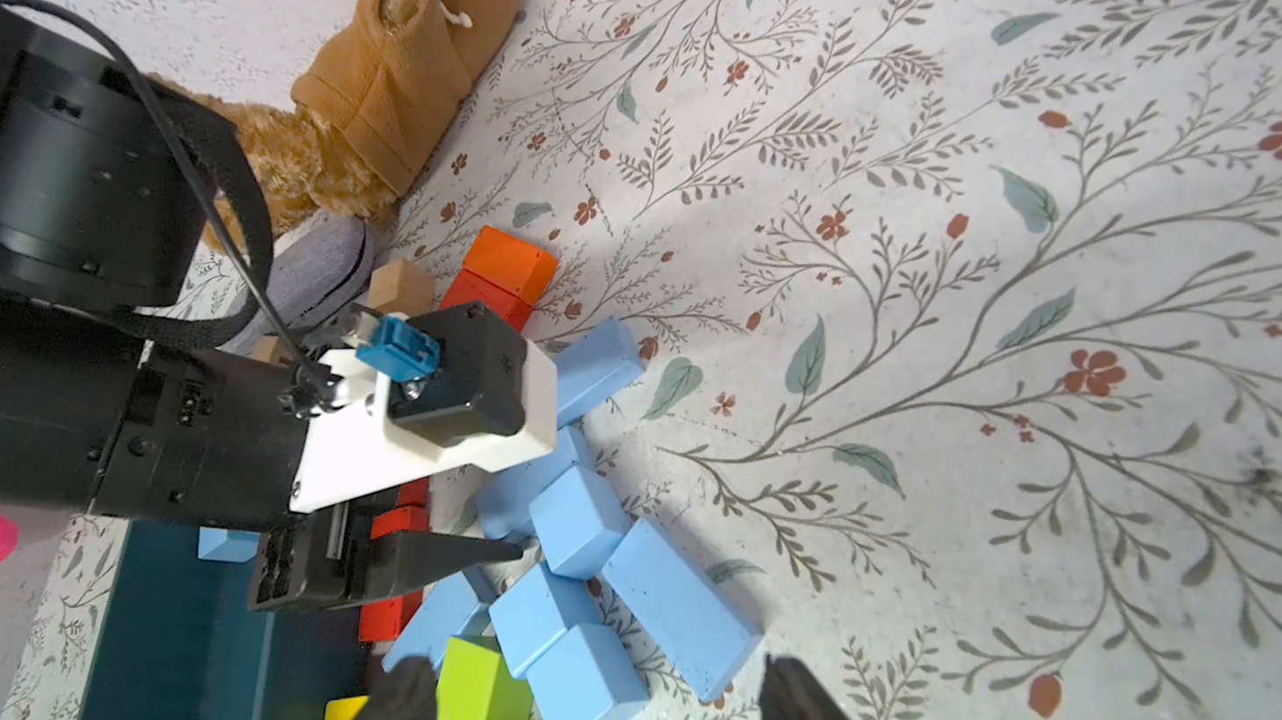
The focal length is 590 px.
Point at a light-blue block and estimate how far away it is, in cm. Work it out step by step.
Location: (690, 619)
Edges: (618, 546), (736, 671)
Apparent span = sqrt((736 - 618)^2 + (671 - 546)^2) = 172 px
Physical span ≈ 6.1 cm
Distance from the camera = focal length * physical span / apparent span = 590 * 6.1 / 172 = 20.9 cm
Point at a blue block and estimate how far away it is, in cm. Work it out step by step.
Location: (584, 682)
Edges: (540, 714), (631, 661)
Apparent span = sqrt((631 - 540)^2 + (714 - 661)^2) = 105 px
Physical span ≈ 3.8 cm
Distance from the camera = focal length * physical span / apparent span = 590 * 3.8 / 105 = 21.4 cm
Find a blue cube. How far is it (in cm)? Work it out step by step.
Location: (579, 516)
Edges: (545, 488), (609, 557)
Apparent span = sqrt((609 - 545)^2 + (557 - 488)^2) = 94 px
Physical span ≈ 3.8 cm
Distance from the camera = focal length * physical span / apparent span = 590 * 3.8 / 94 = 23.9 cm
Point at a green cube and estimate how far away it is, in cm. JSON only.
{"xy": [485, 701], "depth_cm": 23.6}
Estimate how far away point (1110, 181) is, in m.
0.210
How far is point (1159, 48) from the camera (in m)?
0.217
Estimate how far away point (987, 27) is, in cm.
25.7
